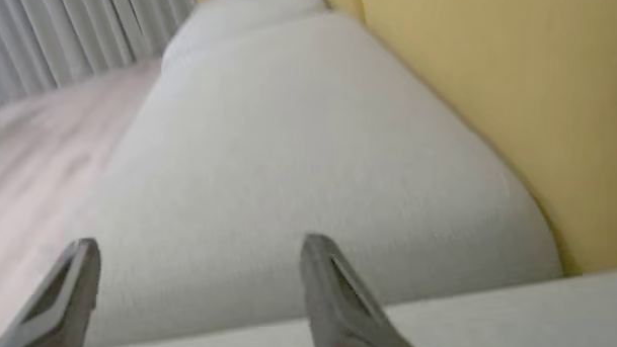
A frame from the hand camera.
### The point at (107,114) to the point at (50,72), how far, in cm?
Around 144.1 cm.

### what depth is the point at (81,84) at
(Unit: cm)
Approximately 336.8 cm.

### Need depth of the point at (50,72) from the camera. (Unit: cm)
Somewhere near 350.4 cm.

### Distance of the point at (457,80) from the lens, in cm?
I'd say 76.7 cm.

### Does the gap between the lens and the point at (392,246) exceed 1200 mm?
No.

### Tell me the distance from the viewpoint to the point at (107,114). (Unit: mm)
The depth is 2471 mm.

